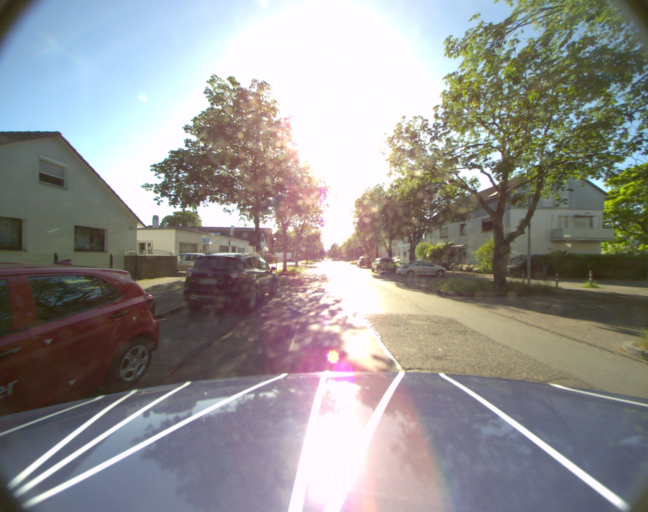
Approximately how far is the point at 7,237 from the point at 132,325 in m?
11.9

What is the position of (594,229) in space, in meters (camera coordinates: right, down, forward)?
(24.70, -2.69, 20.85)

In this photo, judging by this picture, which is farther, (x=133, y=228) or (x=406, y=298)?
(x=133, y=228)

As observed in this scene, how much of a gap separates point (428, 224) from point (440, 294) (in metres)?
10.6

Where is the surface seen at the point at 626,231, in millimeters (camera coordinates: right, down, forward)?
(31344, -2786, 23701)

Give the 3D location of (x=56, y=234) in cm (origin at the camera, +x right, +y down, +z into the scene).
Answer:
(-1184, -105, 1001)

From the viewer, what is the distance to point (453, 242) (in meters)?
28.8

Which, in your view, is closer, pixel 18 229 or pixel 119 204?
pixel 18 229

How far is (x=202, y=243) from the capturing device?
21885 mm

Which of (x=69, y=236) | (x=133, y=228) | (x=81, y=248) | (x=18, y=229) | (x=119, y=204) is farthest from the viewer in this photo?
(x=133, y=228)

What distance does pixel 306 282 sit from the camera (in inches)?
591

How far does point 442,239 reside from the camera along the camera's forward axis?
31.5 meters

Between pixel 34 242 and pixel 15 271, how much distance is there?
48.9 inches

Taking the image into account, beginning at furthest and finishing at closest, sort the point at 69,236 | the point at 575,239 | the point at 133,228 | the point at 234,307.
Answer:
the point at 575,239 > the point at 133,228 > the point at 69,236 > the point at 234,307

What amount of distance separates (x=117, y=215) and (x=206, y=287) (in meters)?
11.7

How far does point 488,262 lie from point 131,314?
81.3 feet

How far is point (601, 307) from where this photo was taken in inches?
313

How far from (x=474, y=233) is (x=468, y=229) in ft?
3.91

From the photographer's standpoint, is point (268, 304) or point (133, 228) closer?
point (268, 304)

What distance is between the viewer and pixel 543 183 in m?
10.1

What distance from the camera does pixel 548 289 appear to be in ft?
32.4

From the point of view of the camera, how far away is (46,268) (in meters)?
9.70

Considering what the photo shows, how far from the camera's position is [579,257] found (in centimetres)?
1740
